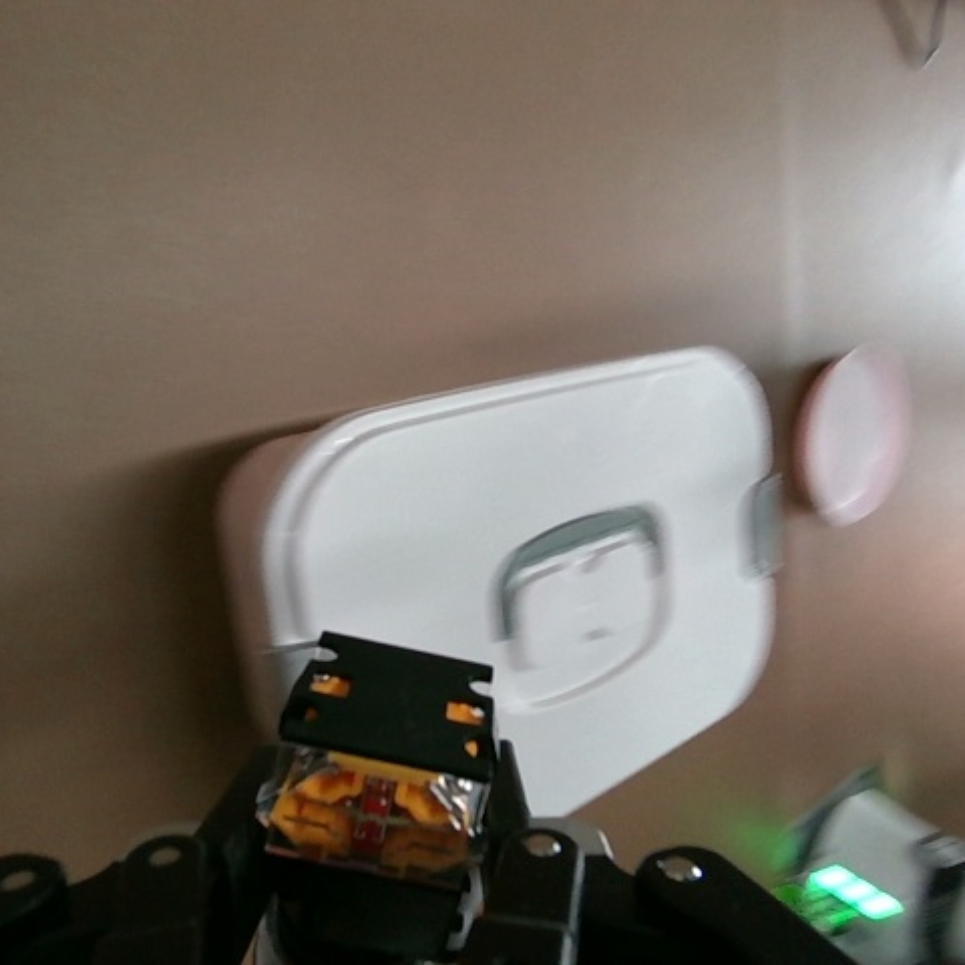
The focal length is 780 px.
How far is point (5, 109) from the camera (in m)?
0.367
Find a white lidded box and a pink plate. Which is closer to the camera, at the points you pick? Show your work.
White lidded box: at (445, 525), depth ≈ 35.3 cm
Pink plate: at (853, 431), depth ≈ 83.3 cm
Depths: 35.3 < 83.3
Answer: white lidded box
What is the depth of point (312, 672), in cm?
14.9
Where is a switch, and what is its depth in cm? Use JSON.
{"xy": [378, 807], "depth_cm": 12.4}
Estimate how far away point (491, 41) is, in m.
0.518
